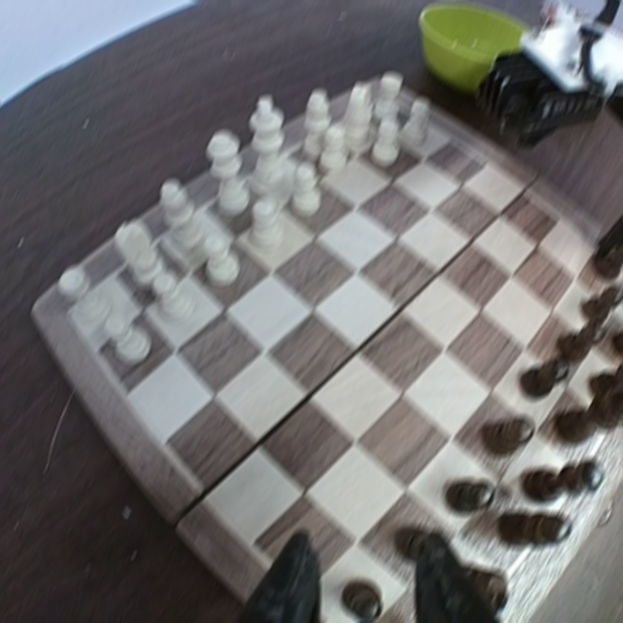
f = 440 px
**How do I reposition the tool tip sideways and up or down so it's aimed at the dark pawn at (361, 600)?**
0.1 in left and 2.7 in down

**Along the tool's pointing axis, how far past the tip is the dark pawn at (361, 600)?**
1.0 in

